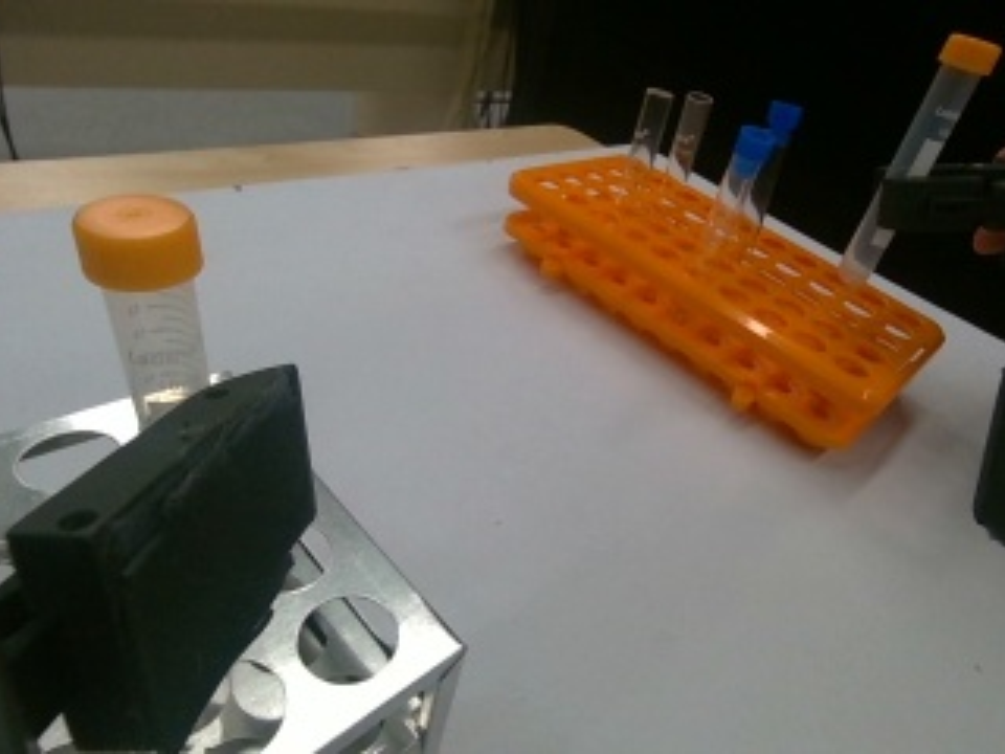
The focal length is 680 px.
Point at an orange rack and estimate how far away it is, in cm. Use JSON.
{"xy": [814, 347], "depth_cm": 33.5}
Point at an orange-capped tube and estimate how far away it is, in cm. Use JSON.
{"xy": [133, 230], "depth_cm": 12.6}
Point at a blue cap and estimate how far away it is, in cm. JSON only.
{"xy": [786, 114], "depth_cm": 35.7}
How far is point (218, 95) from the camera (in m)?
1.49
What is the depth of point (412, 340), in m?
0.33
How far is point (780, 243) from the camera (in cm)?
41.9
